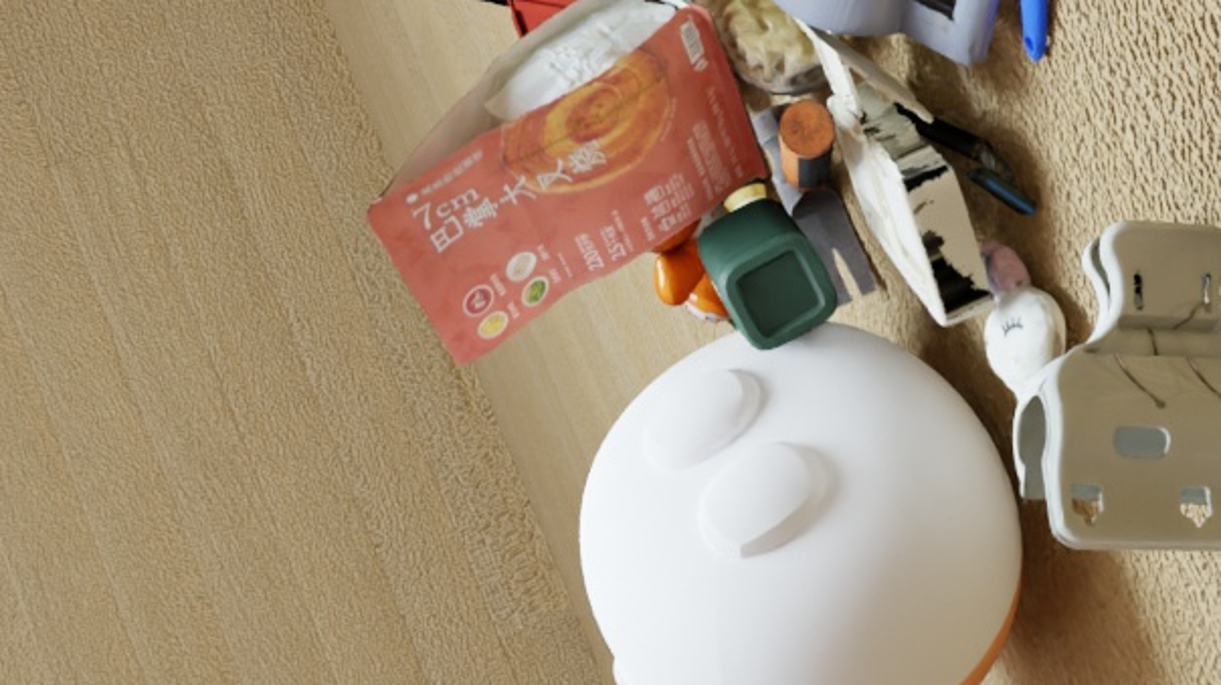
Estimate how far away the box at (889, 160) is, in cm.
99.1
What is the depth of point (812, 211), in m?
1.06
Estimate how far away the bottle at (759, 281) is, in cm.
111.6
